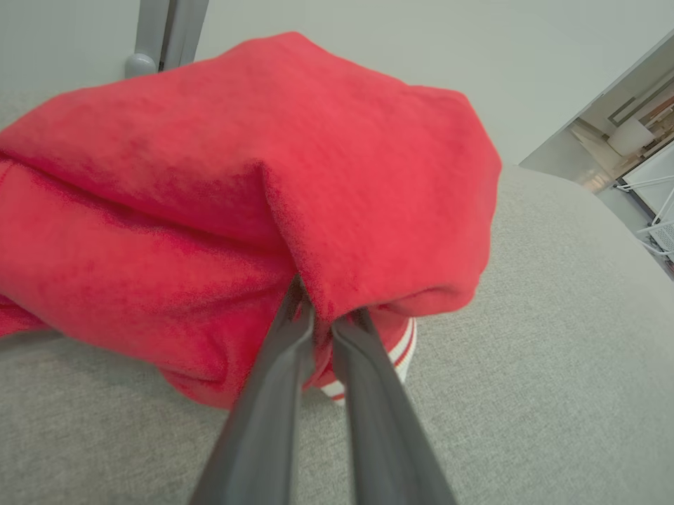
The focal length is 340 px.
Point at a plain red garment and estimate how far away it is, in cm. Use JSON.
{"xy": [258, 165], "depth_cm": 9.8}
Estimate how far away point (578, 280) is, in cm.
37.1
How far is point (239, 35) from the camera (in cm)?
48.1
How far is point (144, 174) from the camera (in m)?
0.11
